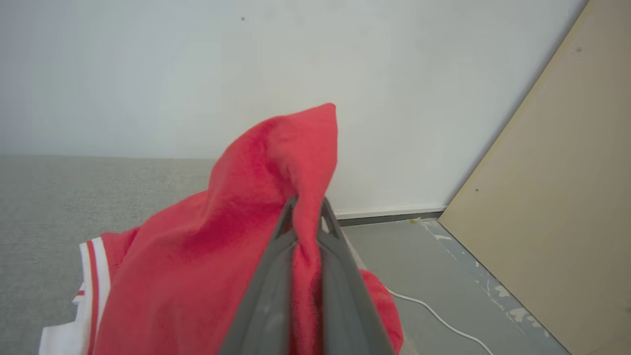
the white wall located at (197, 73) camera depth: 43.8cm
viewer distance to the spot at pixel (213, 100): 47.4cm
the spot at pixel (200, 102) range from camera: 46.8cm
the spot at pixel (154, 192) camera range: 27.9cm
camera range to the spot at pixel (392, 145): 67.4cm
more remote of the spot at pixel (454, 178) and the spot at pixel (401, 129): The spot at pixel (454, 178)
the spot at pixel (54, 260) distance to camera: 18.2cm
